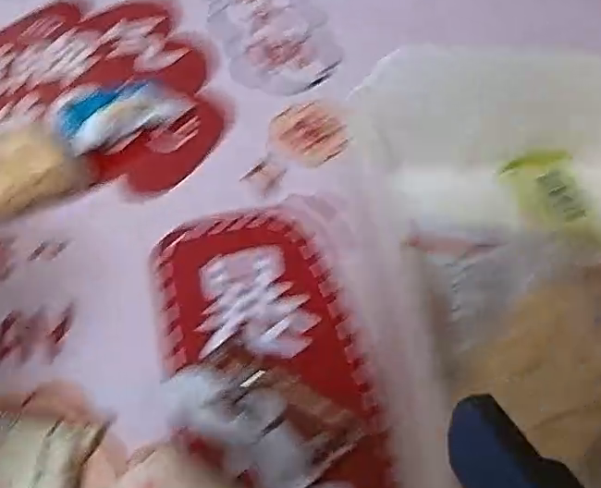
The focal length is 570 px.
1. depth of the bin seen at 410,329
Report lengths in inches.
7.2in
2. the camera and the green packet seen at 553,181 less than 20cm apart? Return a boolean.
false
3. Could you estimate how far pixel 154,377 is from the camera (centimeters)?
25.6cm
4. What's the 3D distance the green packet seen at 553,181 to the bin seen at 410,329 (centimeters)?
19.0cm
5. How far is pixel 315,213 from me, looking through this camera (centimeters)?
32.1cm
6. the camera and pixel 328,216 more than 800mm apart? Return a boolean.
false
